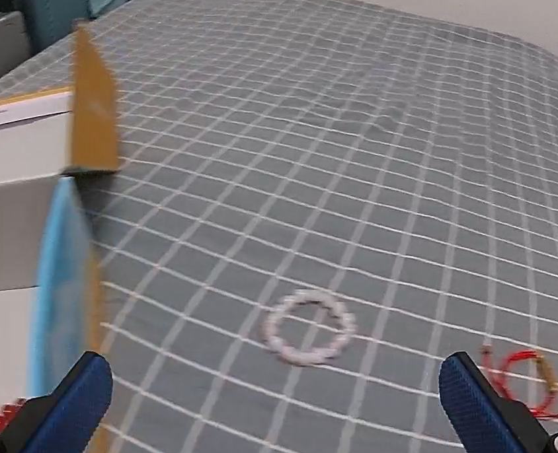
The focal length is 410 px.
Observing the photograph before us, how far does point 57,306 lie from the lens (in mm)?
208

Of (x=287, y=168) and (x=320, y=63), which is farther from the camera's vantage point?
(x=320, y=63)

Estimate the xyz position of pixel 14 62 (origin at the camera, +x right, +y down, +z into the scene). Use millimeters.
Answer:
(-673, -429, 821)

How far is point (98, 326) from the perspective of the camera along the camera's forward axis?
29.7 centimetres

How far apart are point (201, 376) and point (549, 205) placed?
0.514 m

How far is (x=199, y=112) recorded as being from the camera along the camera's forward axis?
1.991 ft

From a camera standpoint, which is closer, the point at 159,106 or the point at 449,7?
the point at 159,106

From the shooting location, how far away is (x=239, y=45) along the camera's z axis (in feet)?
2.716

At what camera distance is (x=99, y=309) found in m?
0.312

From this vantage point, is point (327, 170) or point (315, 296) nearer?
point (315, 296)

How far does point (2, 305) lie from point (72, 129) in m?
0.182

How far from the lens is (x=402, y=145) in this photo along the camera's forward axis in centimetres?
56.7

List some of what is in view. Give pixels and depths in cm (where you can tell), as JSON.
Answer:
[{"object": "white bead bracelet", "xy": [310, 329]}, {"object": "red cord bracelet", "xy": [523, 381]}, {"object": "grey bedspread", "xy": [369, 144], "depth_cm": 55.8}]

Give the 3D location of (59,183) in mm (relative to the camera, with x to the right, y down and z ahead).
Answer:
(-155, -32, 258)

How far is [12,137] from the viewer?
0.442m

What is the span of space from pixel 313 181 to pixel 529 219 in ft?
0.960

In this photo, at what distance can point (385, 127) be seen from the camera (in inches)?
23.70

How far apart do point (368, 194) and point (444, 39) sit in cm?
66.0
